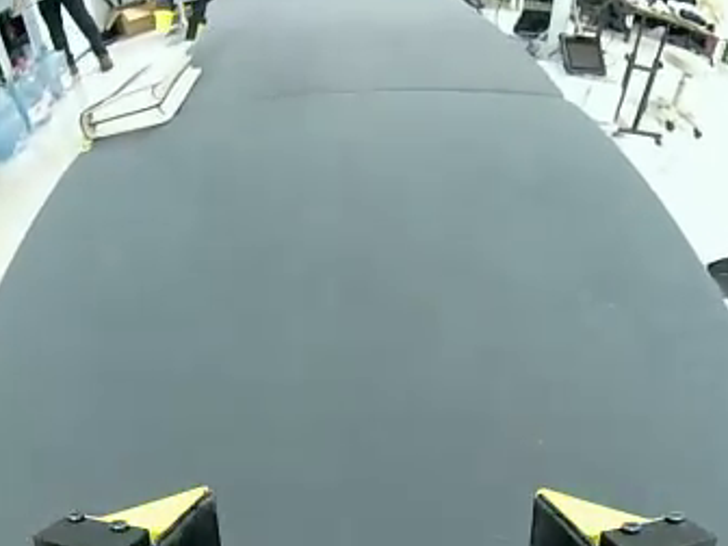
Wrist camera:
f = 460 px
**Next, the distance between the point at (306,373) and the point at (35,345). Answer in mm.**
Roughly 243 mm in a straight line.

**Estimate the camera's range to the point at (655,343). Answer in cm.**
Somewhere near 30 cm.

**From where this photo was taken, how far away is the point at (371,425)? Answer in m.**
Looks like 0.26 m.

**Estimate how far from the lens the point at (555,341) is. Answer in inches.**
About 12 in.

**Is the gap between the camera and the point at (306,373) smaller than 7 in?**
no

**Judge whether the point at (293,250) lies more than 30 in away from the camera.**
no

